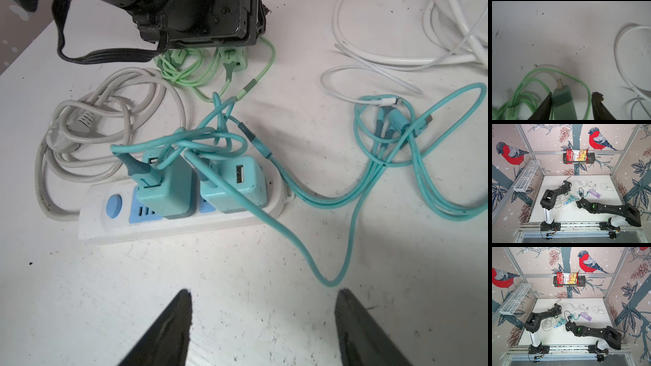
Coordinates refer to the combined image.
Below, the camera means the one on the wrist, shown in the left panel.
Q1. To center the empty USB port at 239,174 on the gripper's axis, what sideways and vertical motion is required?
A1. Left: 0.015 meters, then up: 0.009 meters

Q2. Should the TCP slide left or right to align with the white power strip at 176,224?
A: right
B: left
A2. B

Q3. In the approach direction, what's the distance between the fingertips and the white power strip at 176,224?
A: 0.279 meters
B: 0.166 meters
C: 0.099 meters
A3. C

